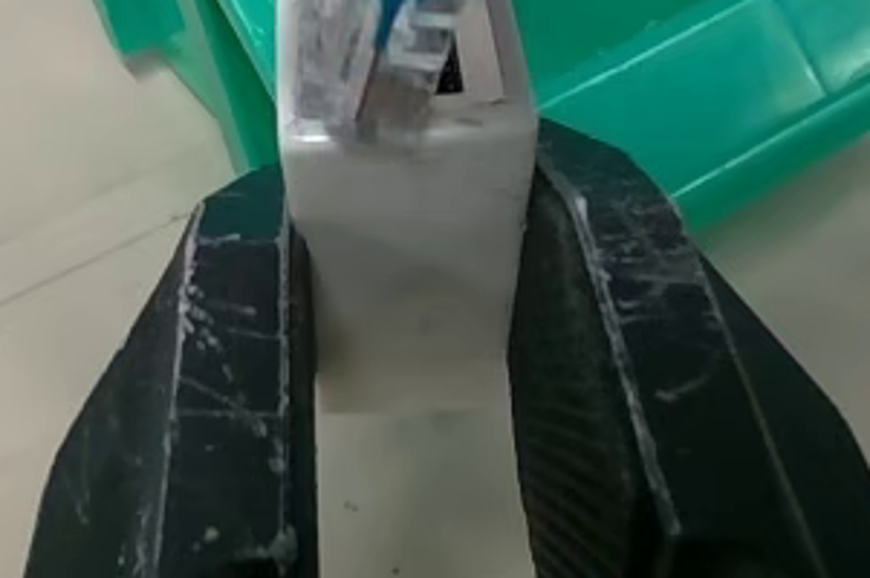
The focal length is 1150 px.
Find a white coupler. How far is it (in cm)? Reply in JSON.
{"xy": [406, 206], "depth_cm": 8.0}
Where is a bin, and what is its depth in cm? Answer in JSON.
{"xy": [764, 47], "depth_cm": 16.6}
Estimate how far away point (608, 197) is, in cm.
7.6
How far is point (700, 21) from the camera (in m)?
0.165
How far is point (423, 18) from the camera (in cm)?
7.2
